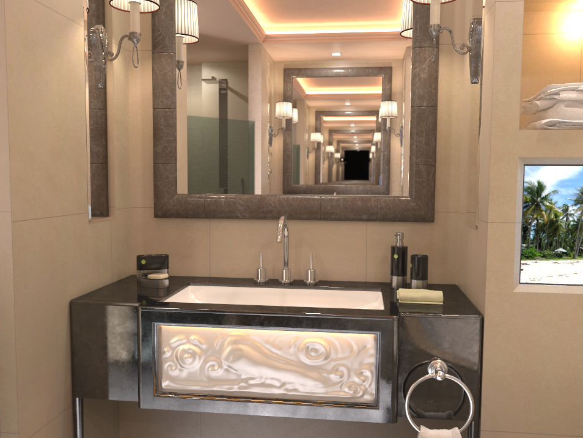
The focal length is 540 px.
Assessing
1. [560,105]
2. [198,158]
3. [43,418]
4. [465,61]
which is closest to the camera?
[560,105]

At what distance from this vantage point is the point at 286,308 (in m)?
1.70

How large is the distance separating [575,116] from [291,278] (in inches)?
46.2

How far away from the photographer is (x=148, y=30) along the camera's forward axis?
7.24 ft

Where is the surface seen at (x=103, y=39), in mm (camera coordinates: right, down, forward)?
(-677, -646, 1964)

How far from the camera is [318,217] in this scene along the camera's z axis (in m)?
2.14

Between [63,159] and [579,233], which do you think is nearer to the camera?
[579,233]

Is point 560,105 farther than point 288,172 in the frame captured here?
No

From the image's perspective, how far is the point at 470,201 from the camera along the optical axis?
1.85 metres

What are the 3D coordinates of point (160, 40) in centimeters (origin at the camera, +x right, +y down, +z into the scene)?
(-52, -71, 216)

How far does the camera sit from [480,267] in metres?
1.70

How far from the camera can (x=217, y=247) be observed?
2.24m

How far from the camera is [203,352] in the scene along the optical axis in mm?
1734

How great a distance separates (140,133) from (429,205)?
1.20 meters

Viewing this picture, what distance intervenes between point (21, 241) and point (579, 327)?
5.39 feet

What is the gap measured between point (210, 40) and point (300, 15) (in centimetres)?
37

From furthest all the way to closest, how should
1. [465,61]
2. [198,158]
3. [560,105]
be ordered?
[198,158]
[465,61]
[560,105]

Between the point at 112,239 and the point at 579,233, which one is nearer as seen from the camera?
the point at 579,233

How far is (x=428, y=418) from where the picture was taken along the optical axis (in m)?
1.67

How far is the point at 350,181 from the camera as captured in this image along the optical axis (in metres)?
2.12

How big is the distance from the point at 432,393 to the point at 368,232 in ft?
2.29

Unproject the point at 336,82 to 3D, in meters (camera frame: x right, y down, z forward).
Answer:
(0.17, -0.53, 2.10)

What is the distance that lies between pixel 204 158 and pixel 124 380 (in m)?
0.90
